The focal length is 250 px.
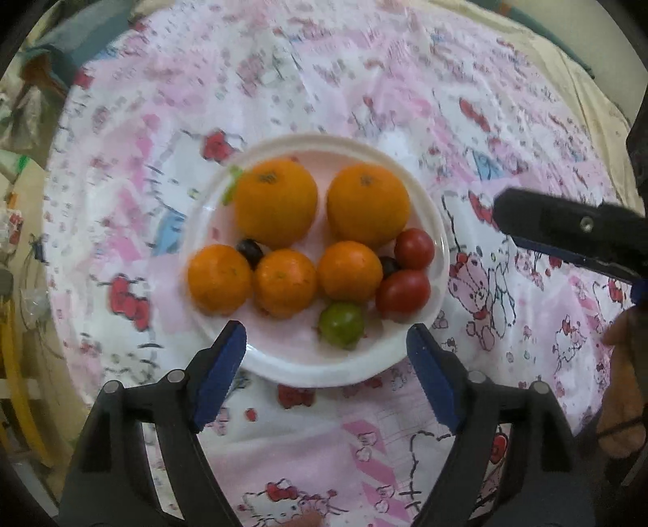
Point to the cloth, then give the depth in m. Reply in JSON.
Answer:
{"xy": [365, 81], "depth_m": 0.239}

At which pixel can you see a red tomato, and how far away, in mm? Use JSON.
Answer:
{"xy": [403, 294], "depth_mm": 156}

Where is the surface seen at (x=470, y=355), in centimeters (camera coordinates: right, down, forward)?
(11.8, 7.7, 16.7)

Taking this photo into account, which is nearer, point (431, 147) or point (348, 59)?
point (431, 147)

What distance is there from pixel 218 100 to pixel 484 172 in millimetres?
305

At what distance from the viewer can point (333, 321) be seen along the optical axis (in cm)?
15.6

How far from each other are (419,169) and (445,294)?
0.390 ft

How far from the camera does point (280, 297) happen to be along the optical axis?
15.2 cm

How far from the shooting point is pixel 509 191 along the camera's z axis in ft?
0.240

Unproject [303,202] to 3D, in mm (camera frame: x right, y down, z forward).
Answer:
(-14, -37, 157)

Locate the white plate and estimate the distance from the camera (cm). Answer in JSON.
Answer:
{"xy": [284, 365], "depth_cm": 14.6}

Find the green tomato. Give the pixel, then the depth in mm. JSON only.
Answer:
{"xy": [341, 329], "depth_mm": 155}

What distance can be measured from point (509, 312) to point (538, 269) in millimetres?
76

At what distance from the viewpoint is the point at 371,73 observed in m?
0.241

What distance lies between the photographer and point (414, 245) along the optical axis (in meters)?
0.168

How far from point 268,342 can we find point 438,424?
0.150 metres

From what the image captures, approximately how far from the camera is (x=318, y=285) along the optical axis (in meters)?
0.164

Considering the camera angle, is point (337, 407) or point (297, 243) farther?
point (297, 243)

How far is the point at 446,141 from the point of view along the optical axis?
21.8 cm

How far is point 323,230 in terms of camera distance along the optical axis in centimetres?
19.4

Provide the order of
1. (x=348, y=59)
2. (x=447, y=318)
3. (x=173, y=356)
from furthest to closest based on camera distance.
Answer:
(x=348, y=59)
(x=447, y=318)
(x=173, y=356)
